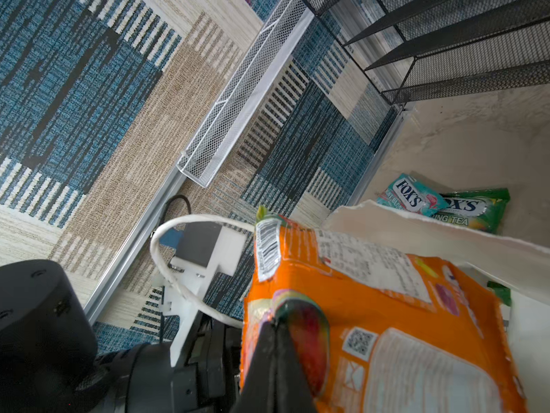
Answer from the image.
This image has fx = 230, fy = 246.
* **nearer of the spot at column 489, row 180 and the orange snack packet @ column 393, row 304:** The orange snack packet @ column 393, row 304
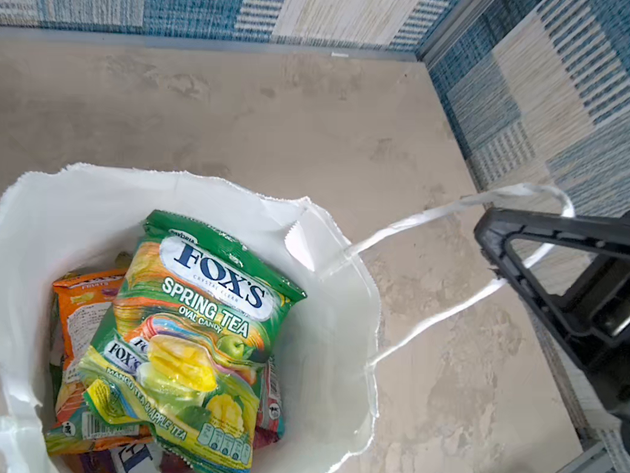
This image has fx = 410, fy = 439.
* **nearer of the spot at column 616, row 293 and the snacks @ column 197, row 328:** The spot at column 616, row 293
